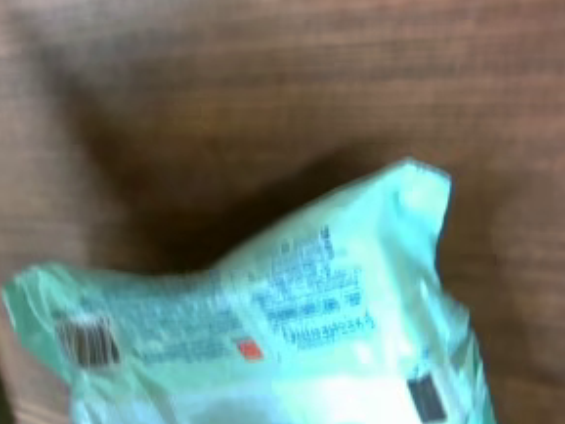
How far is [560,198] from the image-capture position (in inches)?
5.54

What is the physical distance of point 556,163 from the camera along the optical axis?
0.140 m

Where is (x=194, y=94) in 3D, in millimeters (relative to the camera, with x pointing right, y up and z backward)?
(-23, 30, -165)

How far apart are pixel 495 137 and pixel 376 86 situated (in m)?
0.026

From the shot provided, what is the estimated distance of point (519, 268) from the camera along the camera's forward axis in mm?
146

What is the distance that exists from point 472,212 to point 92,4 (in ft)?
0.361

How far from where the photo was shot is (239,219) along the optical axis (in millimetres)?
168

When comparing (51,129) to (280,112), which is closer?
(280,112)

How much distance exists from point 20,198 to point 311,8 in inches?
4.33

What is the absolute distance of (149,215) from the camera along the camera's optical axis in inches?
7.02

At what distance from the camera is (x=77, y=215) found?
0.619ft

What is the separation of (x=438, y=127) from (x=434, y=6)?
0.97 inches

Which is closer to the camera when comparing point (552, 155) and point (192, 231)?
point (552, 155)

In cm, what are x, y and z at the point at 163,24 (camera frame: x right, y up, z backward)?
(-3.1, 4.9, -16.4)

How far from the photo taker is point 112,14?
6.65 inches

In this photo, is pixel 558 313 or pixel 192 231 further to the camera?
pixel 192 231

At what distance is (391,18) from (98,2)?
0.078 metres

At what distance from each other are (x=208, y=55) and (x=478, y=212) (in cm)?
7.3

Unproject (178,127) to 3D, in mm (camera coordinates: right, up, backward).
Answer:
(-28, 22, -169)

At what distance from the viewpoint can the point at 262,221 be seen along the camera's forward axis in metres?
0.166

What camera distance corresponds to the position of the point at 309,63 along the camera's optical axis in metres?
0.153
